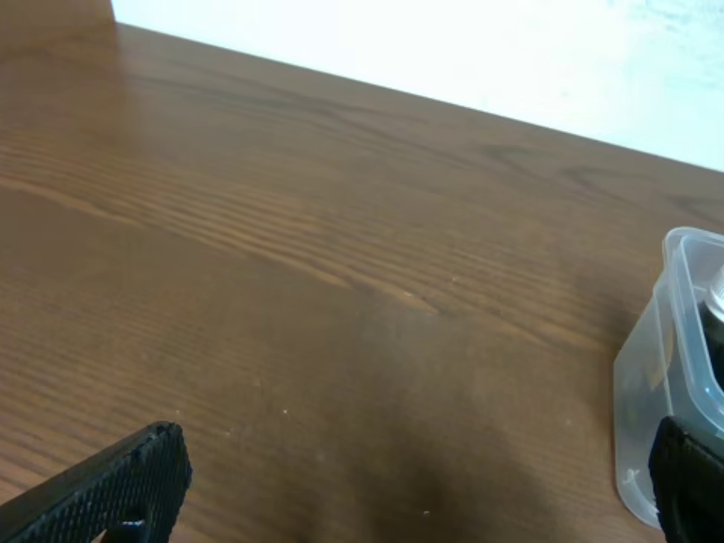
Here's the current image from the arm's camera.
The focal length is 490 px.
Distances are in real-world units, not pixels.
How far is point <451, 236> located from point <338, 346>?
145 millimetres
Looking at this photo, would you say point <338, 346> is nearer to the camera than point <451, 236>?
yes
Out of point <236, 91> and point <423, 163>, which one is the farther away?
point <236, 91>
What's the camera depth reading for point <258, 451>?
246 millimetres
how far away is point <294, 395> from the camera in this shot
270 millimetres
